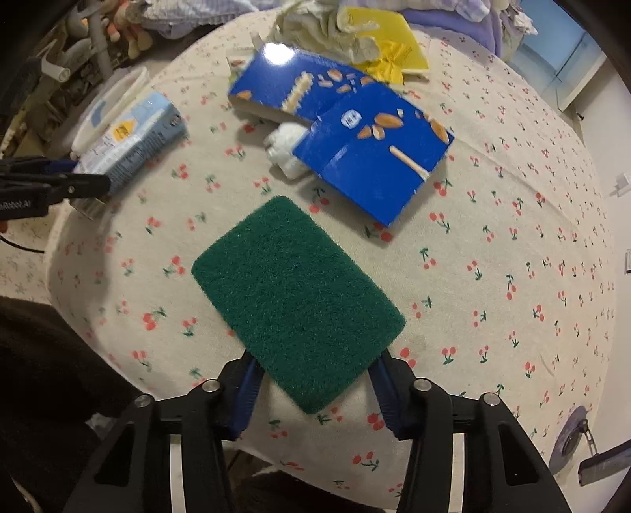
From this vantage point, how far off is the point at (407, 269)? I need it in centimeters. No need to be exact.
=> It's about 14 cm away.
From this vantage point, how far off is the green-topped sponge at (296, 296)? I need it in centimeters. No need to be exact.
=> It's about 10 cm away.
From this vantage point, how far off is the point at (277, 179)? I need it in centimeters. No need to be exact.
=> It's about 15 cm away.
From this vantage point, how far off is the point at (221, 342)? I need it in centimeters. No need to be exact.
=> It's about 13 cm away.
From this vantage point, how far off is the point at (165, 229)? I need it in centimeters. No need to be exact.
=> It's about 14 cm away.
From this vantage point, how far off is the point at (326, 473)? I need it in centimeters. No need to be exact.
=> It's about 11 cm away.
